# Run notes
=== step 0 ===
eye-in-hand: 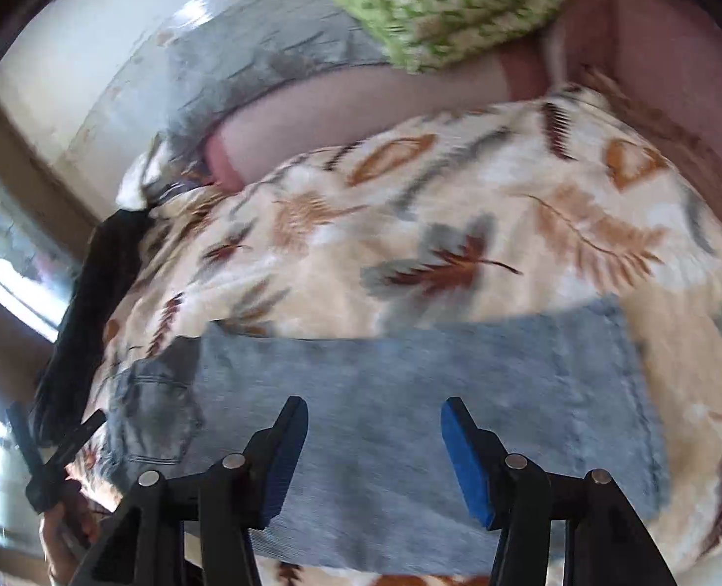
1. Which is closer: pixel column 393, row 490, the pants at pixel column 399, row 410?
pixel column 393, row 490
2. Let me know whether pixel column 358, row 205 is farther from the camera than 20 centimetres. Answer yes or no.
yes
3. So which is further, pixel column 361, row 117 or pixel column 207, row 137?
pixel column 207, row 137
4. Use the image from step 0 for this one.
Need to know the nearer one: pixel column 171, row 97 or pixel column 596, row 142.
pixel column 596, row 142
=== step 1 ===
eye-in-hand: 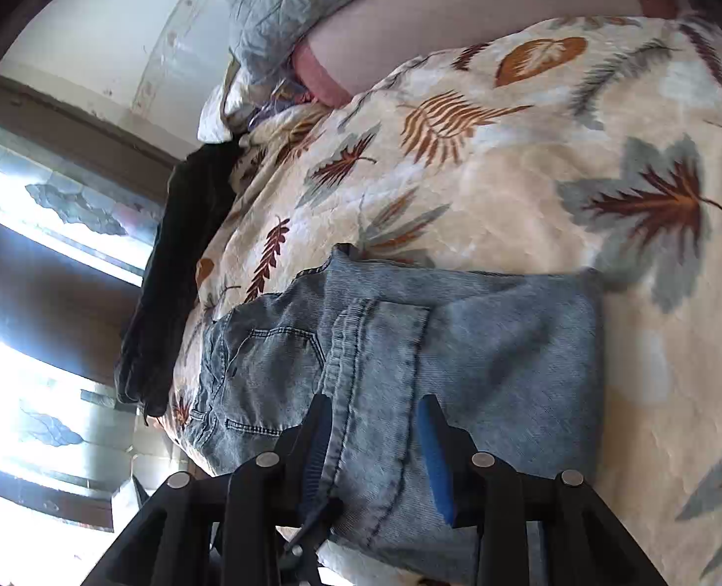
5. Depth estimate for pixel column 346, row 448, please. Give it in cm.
roughly 19.4 centimetres
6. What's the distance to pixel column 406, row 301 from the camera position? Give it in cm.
roughly 21.5 centimetres
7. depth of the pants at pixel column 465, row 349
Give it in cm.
roughly 16.7 centimetres
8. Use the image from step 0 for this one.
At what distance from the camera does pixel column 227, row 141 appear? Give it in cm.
roughly 60.6 centimetres
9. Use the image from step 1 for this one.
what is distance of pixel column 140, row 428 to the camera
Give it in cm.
roughly 90.4 centimetres
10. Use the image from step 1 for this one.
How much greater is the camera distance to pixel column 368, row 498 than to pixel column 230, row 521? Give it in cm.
roughly 11.6 centimetres
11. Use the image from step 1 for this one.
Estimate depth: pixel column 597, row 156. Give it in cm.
roughly 16.4 centimetres
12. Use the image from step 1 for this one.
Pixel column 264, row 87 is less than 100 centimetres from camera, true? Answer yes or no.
yes
